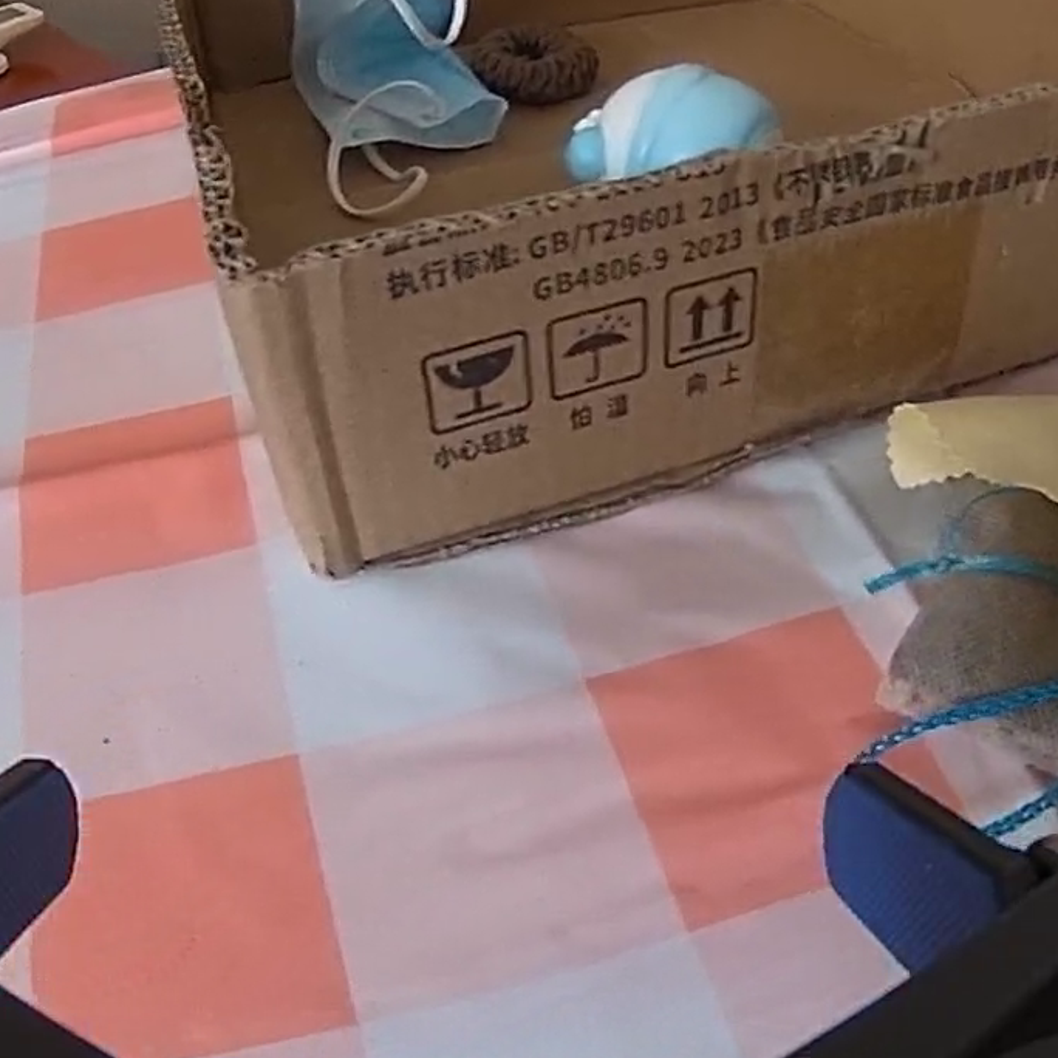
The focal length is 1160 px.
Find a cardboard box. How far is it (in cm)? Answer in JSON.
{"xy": [992, 183], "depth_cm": 21.5}
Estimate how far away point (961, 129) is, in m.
0.204
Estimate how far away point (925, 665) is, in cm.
19.1
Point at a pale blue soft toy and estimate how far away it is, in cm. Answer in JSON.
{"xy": [682, 113], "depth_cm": 25.8}
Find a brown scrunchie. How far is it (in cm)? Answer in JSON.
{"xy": [528, 64], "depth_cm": 35.4}
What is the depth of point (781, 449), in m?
0.249
